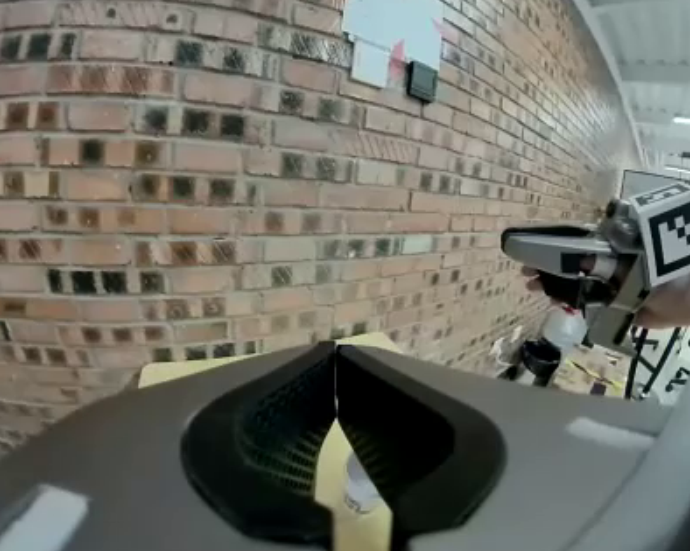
Work out how far point (x=281, y=256) is from the camera's viewpoint. (Unit: cm) Answer: approximately 54.8 centimeters
Work out how far point (x=538, y=369) is from the camera's viewpoint. (Unit: cm) Answer: approximately 143.2 centimeters
Work out how far point (x=263, y=324) is from the camera's viewpoint. (Unit: cm) Answer: approximately 59.6 centimeters
Work out how far point (x=556, y=284) is from the camera's viewpoint. (Unit: cm) Answer: approximately 26.1 centimeters
Work out how far point (x=435, y=319) is from the camera's viewpoint. (Unit: cm) Answer: approximately 93.1 centimeters
